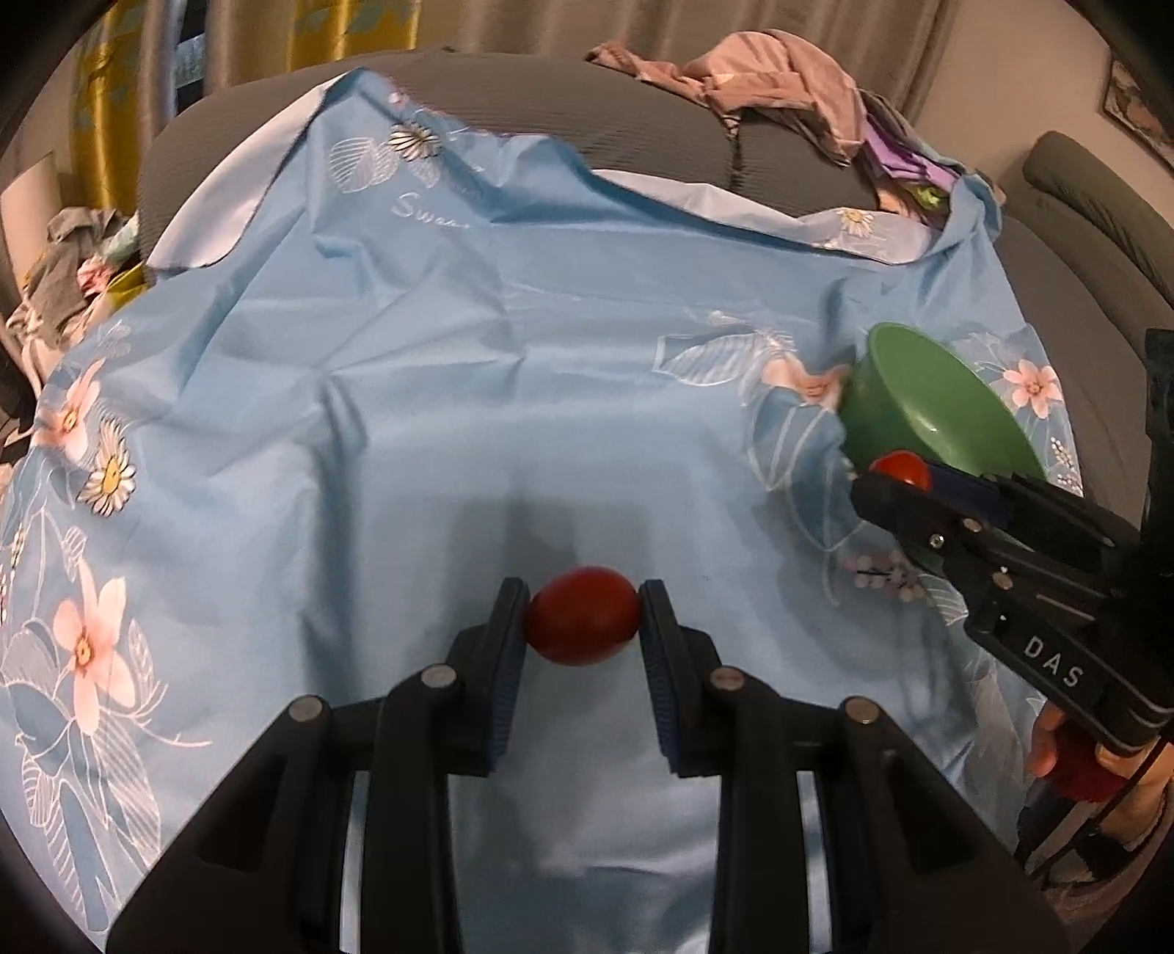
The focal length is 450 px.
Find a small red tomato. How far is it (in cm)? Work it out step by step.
Position in the image: (585, 614)
Opposite edges: (544, 656), (624, 576)
Span in the image = sqrt((624 - 544)^2 + (656 - 576)^2) = 113 px
Actual span: about 2.9 cm
Depth = focal length * actual span / span in the image = 450 * 2.9 / 113 = 11.5 cm
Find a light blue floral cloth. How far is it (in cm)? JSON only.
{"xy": [442, 362], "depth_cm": 22.4}
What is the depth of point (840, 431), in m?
0.240
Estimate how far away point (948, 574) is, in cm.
10.1
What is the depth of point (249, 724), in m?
0.121
